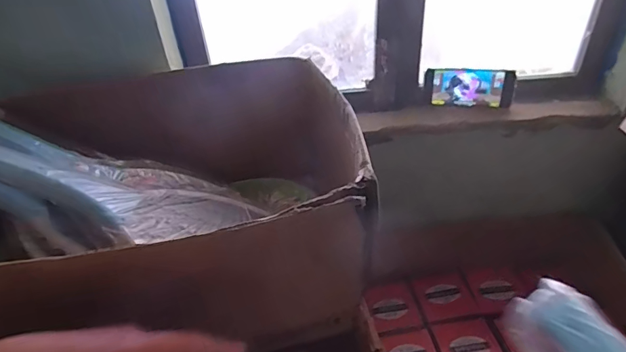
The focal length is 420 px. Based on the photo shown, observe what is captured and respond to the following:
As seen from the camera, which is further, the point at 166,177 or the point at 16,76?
the point at 16,76

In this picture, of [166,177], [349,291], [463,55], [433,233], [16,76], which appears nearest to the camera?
[349,291]

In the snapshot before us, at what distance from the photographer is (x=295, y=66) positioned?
0.713m

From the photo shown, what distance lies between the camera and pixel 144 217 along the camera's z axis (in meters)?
0.542

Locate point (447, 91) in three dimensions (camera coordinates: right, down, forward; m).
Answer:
(0.269, -0.170, 0.849)

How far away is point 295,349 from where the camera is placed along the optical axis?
56.6 centimetres

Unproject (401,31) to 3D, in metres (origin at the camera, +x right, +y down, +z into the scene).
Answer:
(0.166, -0.271, 0.795)

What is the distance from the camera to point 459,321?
0.923 meters

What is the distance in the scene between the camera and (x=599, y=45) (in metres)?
0.808

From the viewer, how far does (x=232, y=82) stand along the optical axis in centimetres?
72.5

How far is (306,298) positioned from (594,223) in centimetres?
79.4

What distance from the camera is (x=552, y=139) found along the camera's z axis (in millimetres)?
839

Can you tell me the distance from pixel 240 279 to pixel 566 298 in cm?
29.4

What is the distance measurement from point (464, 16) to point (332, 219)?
67.5 centimetres

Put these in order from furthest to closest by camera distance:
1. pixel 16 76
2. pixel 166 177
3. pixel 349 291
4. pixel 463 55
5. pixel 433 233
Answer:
1. pixel 433 233
2. pixel 463 55
3. pixel 16 76
4. pixel 166 177
5. pixel 349 291

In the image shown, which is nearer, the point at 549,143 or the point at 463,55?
the point at 549,143

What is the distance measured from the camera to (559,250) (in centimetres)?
100.2

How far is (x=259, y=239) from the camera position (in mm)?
407

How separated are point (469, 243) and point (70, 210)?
87.6 cm

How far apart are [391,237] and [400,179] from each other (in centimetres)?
19.0

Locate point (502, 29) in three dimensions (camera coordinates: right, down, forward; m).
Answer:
(0.448, -0.347, 1.003)

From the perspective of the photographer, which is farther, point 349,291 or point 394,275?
point 394,275

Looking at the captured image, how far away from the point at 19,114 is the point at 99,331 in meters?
0.498
